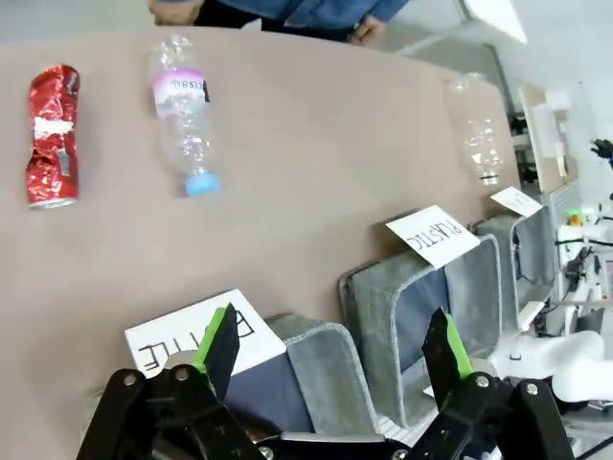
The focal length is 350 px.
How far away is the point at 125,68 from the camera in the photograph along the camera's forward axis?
0.314m

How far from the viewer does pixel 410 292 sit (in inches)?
20.79

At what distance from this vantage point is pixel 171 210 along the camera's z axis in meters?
0.344

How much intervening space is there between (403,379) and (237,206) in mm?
377

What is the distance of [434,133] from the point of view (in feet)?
1.988

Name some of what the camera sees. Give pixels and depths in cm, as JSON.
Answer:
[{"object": "red can", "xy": [53, 134], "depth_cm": 23.7}]

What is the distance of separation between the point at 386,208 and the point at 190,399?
469mm

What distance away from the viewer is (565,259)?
4.979 feet

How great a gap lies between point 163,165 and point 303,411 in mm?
347

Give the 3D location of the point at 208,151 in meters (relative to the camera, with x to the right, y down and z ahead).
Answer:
(-0.099, -0.084, 0.334)

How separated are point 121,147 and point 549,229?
2.949ft

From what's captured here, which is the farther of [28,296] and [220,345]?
[28,296]

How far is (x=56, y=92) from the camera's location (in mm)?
233

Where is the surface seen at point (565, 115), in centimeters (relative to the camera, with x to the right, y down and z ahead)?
(164.6, -76.0, 168.2)

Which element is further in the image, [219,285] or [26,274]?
[219,285]

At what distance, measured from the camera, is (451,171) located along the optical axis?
0.633m

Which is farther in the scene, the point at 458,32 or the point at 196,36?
the point at 458,32

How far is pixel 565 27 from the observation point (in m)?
2.114
